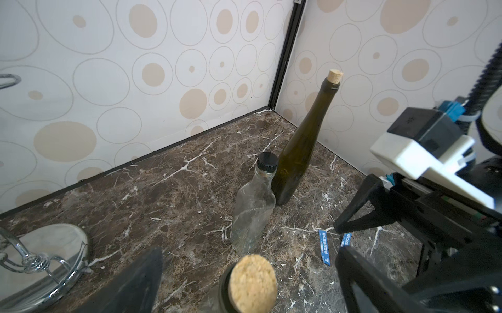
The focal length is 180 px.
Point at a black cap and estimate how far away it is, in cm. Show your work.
Pixel: (267, 161)
Opposite edges: (257, 159), (277, 163)
Size in the image = sqrt((277 - 257)**2 + (163 - 159)**2) = 20 px
Actual size ~ 2.7 cm
Distance from the camera = focal length * actual size / size in the image = 180 * 2.7 / 20 = 24.3 cm
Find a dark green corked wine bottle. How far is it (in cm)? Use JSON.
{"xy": [295, 155], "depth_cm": 38.8}
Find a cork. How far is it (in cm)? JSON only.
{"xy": [253, 282], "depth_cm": 8.0}
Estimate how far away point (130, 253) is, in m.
0.37
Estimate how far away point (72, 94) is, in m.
0.37
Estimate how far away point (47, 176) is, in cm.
42.0
